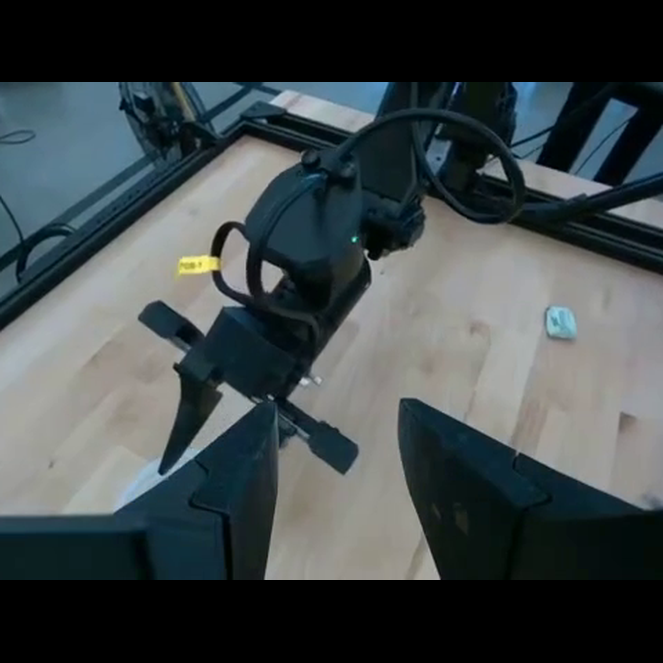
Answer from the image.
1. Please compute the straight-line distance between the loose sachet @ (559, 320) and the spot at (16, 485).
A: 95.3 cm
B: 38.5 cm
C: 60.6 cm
C: 60.6 cm
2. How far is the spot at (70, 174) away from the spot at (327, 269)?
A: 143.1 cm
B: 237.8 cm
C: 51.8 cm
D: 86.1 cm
B: 237.8 cm
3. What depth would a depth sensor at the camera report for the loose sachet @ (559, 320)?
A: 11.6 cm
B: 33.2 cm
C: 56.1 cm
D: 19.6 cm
C: 56.1 cm
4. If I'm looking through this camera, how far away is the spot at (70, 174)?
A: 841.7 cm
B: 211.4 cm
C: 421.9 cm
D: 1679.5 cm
B: 211.4 cm
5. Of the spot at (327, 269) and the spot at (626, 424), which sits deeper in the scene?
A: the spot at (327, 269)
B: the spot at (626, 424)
B: the spot at (626, 424)
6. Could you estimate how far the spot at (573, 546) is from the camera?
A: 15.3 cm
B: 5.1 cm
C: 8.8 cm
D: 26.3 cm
B: 5.1 cm
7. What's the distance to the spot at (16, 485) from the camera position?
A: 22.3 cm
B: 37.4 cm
B: 37.4 cm
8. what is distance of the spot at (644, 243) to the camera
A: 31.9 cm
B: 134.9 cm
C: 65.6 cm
C: 65.6 cm
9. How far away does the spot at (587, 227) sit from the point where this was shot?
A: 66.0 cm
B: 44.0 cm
A: 66.0 cm
